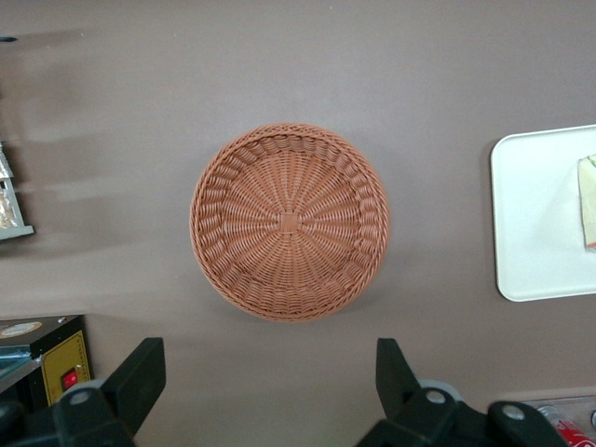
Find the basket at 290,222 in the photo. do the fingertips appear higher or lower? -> lower
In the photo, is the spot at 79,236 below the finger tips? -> no
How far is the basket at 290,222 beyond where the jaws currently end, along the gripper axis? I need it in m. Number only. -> 0.412
